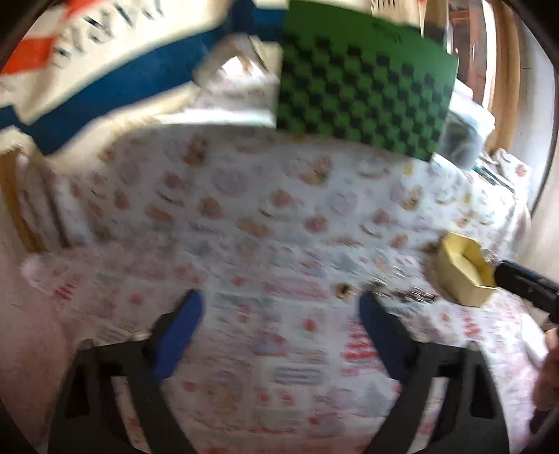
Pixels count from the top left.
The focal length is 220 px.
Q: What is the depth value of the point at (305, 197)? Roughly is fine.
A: approx. 24 cm
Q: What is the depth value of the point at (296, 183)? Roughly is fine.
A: approx. 23 cm
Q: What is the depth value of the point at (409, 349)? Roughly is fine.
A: approx. 6 cm
